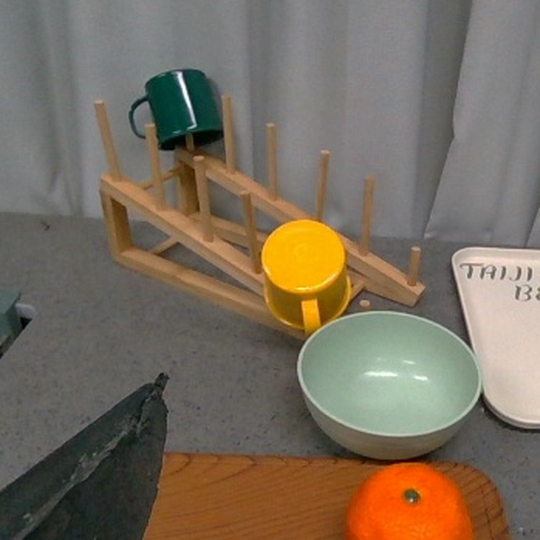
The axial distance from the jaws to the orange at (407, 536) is 5.4 inches.
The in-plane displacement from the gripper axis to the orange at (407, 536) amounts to 0.6 inches right and 7.9 inches down.
